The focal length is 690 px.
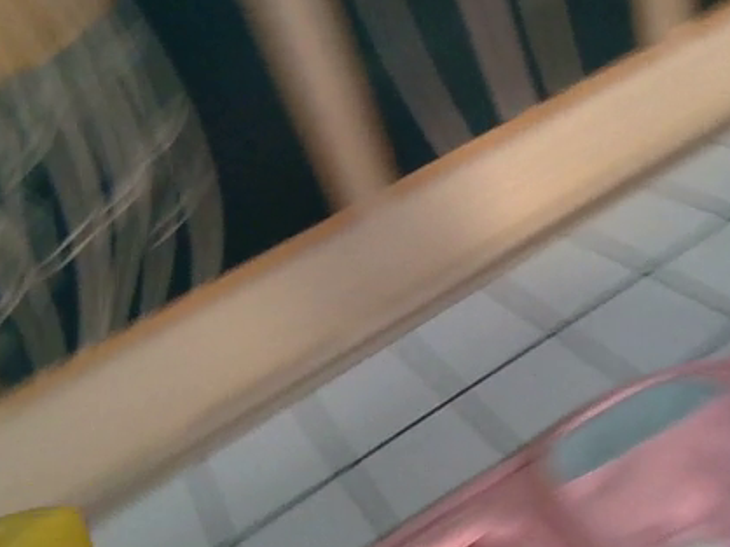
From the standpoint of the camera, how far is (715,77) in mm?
708

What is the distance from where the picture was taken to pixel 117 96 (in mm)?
489

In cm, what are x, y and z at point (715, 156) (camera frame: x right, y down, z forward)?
(35.2, -11.8, 66.9)

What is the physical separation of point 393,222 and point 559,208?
0.184 meters

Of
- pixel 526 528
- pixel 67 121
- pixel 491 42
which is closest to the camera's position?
pixel 526 528

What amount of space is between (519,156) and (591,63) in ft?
0.367

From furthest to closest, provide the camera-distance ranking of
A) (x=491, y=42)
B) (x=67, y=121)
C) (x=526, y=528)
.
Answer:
(x=491, y=42), (x=67, y=121), (x=526, y=528)

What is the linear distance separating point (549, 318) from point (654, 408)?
192mm

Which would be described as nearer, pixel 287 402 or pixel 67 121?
pixel 67 121

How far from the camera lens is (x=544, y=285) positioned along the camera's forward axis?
1.963 ft

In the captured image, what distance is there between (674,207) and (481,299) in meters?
0.204

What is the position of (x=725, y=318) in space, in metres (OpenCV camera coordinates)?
(0.269, 0.034, 0.492)

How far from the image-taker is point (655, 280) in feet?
1.813

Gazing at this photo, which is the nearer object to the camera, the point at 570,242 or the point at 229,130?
the point at 229,130

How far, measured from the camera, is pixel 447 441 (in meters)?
0.493

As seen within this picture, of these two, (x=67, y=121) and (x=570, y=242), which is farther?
(x=570, y=242)

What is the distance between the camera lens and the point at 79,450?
0.565 meters

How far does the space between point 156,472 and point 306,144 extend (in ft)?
0.966

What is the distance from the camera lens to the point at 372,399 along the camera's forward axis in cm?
55.7

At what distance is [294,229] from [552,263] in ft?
0.768

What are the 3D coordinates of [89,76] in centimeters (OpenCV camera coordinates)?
(-18.2, -13.1, 47.7)

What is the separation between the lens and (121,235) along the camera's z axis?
523 millimetres

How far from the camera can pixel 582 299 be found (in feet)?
1.856
